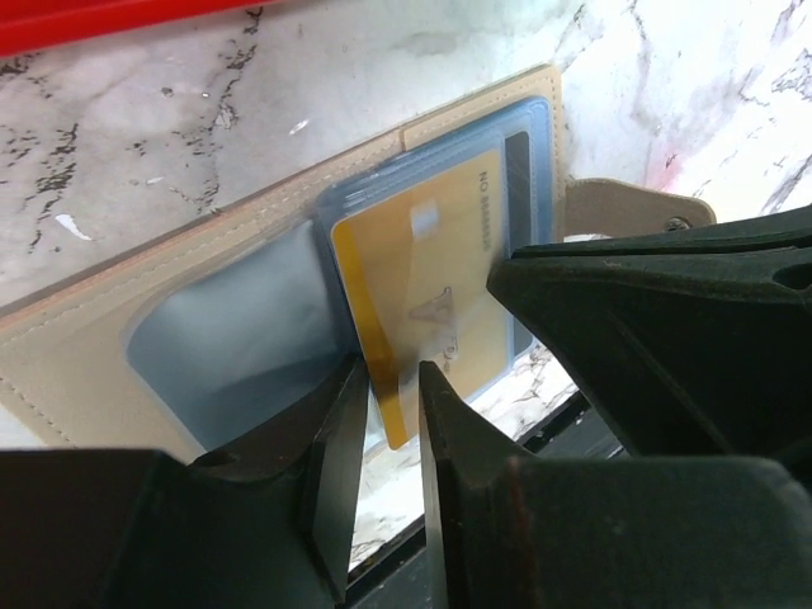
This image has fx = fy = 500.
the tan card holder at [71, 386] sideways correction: Left by 6.7 cm
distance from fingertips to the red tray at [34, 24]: 10.9 cm
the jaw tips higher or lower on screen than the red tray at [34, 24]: Lower
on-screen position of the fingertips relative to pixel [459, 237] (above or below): Below
